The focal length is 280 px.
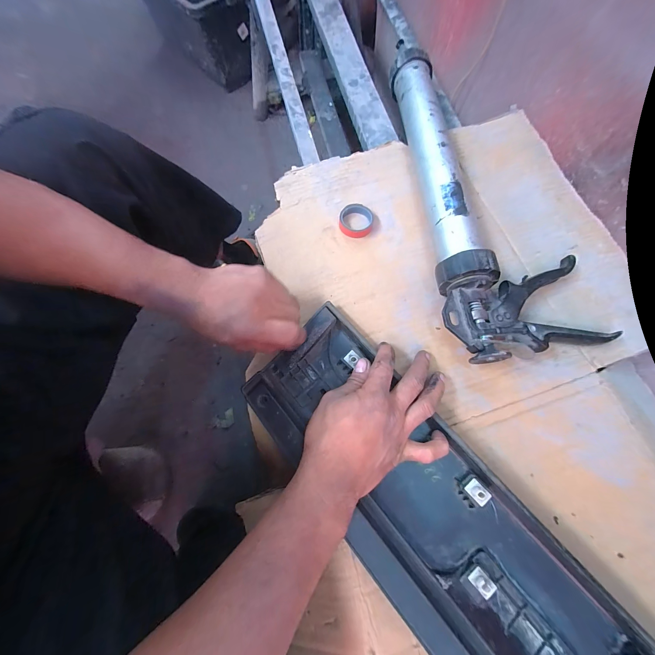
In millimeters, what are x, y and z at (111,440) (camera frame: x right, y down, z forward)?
(-479, 251, 613)

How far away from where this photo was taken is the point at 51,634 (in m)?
0.25

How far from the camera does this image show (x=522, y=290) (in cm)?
31.8

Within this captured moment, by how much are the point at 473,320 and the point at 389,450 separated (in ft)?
0.54

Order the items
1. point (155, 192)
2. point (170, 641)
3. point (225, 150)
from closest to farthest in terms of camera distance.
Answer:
point (170, 641) → point (155, 192) → point (225, 150)

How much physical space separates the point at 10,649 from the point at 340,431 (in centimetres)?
33.7

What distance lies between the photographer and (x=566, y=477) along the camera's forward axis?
281 mm

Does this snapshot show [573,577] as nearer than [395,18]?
Yes

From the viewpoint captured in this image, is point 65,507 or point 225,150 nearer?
point 65,507

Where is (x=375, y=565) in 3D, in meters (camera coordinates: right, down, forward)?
(0.041, 0.200, 0.233)

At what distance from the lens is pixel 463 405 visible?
30.3 centimetres

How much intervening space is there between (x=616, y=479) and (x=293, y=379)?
0.34 meters

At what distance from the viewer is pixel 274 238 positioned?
1.282 ft

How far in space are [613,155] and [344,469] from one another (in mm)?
519

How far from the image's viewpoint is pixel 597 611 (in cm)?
23.4

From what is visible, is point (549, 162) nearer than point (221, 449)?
Yes

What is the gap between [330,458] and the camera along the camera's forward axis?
22.2cm

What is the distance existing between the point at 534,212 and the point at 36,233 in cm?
56.6

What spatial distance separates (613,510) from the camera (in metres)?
0.27

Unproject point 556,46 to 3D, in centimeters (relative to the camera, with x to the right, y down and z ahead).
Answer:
(34.3, -42.1, 41.4)

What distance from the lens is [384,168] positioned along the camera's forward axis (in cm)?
41.7

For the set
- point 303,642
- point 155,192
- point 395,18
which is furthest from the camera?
point 395,18

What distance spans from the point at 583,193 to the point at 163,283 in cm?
57.6
